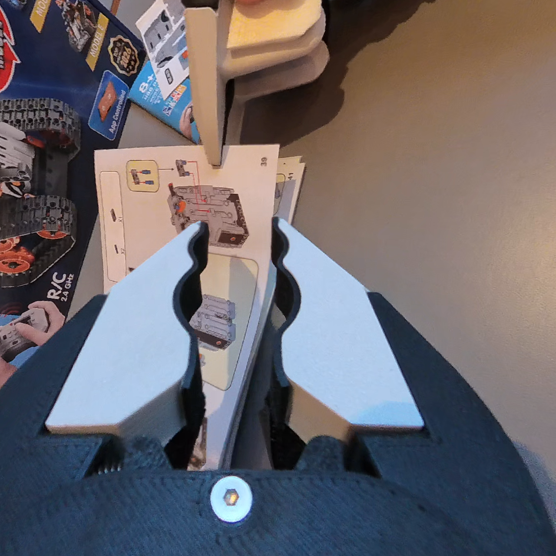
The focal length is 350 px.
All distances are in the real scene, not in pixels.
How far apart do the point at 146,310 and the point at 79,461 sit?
37mm

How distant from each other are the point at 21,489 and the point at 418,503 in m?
0.060

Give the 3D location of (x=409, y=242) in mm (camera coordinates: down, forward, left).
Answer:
(-16, 150, -53)

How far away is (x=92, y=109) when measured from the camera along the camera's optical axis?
26.4 cm

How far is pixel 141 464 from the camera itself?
0.058 meters

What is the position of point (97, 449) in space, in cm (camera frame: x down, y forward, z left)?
(2.9, 5.9, 3.2)

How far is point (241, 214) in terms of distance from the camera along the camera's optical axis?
0.150 meters

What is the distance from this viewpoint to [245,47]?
14.3 centimetres

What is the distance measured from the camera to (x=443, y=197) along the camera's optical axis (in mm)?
147

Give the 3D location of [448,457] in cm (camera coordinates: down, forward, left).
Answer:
(2.9, 6.4, -2.8)

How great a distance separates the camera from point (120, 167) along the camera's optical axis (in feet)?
0.558

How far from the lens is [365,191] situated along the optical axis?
0.539 ft

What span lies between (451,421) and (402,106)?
14.3cm

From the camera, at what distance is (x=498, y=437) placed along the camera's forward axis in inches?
2.67

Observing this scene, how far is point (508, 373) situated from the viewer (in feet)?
0.417
